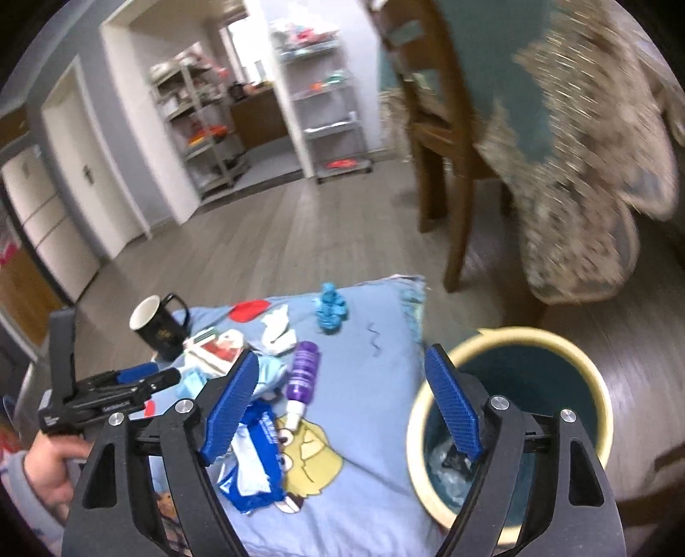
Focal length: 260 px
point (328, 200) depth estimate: 1.31 m
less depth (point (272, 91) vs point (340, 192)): point (340, 192)
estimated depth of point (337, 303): 0.41 m
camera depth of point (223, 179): 2.08 m
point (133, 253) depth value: 1.82 m
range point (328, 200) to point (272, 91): 2.52 m
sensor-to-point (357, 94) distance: 1.24 m
